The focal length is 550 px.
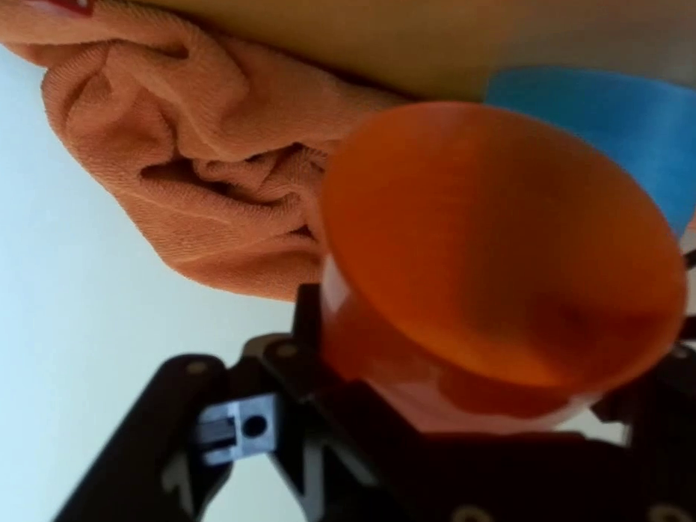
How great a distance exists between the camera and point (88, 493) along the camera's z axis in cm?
8.1

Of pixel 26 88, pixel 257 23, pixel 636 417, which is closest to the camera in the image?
pixel 636 417

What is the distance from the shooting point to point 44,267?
1.552 ft

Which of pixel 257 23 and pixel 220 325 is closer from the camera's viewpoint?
pixel 257 23

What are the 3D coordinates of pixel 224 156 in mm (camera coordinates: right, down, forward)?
(-55, -46, 242)

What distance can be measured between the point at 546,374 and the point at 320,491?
50 mm

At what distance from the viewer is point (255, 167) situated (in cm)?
30.0

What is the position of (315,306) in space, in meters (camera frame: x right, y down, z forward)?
(-0.009, 0.013, 0.149)

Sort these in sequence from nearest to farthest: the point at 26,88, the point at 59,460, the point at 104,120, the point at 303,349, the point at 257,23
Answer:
the point at 303,349 < the point at 257,23 < the point at 104,120 < the point at 26,88 < the point at 59,460

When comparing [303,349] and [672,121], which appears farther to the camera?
[672,121]

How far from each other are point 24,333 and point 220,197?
0.313m

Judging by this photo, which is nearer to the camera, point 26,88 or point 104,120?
point 104,120

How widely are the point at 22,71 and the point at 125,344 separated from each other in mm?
251

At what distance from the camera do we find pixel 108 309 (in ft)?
1.642

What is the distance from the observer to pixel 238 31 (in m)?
0.209

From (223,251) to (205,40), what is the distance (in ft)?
0.453

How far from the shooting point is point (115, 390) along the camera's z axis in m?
0.528

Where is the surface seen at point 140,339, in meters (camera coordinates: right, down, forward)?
(-0.199, 0.076, 0.519)

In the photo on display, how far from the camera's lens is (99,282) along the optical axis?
0.491 metres

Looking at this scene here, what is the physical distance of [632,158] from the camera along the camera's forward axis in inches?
6.56

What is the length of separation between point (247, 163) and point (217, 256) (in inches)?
2.57

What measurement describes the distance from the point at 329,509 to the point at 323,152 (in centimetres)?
25.4

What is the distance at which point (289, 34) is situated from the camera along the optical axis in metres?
0.197
